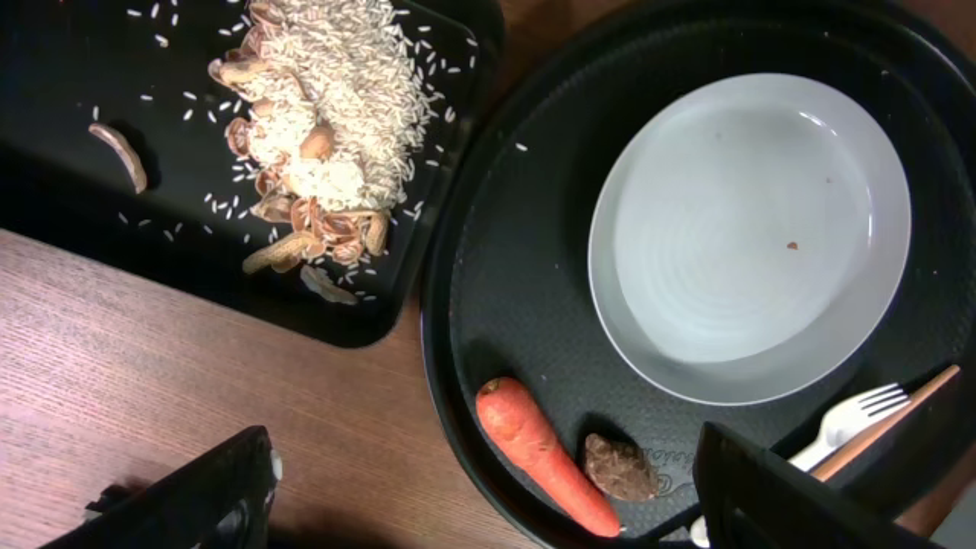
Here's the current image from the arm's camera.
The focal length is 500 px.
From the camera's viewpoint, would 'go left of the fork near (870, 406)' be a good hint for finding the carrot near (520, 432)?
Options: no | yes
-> yes
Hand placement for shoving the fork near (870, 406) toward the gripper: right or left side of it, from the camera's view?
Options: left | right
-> right
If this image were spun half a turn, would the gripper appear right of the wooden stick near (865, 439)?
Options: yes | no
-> yes
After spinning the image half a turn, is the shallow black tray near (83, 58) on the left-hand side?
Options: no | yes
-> no
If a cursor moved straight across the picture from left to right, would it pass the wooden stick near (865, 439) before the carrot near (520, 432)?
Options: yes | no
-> no
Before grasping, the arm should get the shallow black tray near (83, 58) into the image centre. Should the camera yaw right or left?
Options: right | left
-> left
